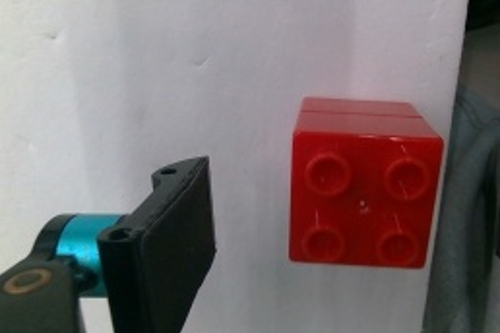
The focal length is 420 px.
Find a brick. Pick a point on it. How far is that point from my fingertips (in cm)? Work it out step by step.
Where the fingertips would meet: at (349, 192), depth ≈ 11.4 cm
Brick: at (365, 184), depth ≈ 9.1 cm
Forward = object depth - fingertip depth = 9.1 - 11.4 = -2.3 cm
Right of the fingertips ≈ 0.1 cm
Down from the fingertips ≈ -0.3 cm
Distance = sqrt(forward^2 + right^2 + down^2) = sqrt((-2.3)^2 + 0.1^2 + (-0.3)^2) = 2.3 cm
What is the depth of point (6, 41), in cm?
12.2
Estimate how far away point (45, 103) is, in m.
0.128
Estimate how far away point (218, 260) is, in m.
0.142
